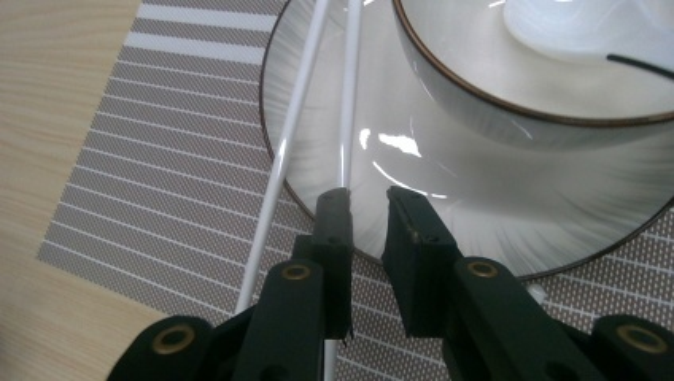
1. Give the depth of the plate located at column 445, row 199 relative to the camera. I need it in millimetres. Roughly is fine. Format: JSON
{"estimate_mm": 159}
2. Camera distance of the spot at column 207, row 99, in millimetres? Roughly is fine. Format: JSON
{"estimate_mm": 212}
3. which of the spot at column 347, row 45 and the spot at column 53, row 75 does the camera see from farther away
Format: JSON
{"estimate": "spot at column 53, row 75"}
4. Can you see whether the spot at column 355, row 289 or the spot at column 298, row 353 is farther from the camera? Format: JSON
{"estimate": "spot at column 355, row 289"}
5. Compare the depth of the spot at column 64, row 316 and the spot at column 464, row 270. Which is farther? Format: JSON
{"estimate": "spot at column 64, row 316"}
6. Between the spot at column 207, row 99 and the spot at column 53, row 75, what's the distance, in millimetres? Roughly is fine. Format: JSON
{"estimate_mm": 135}
